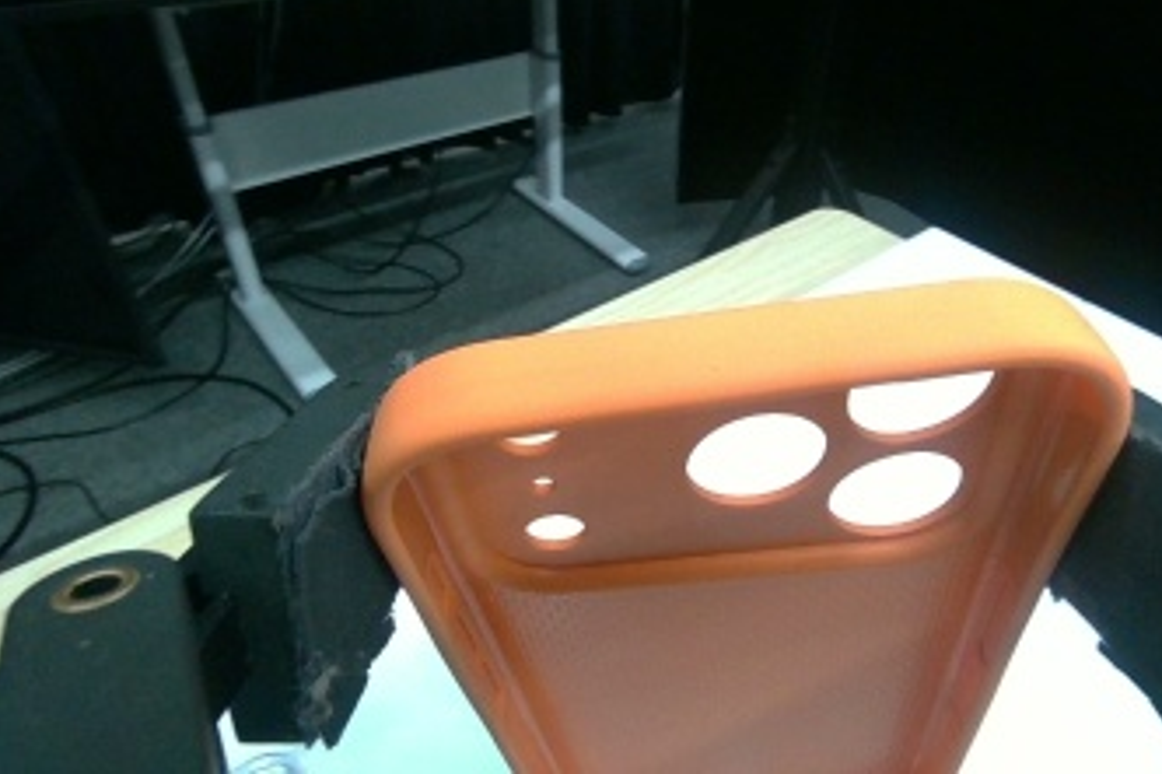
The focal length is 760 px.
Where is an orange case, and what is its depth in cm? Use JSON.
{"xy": [729, 625], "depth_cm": 9.9}
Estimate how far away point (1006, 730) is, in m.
0.300
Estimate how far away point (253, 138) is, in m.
1.408
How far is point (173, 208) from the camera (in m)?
1.585
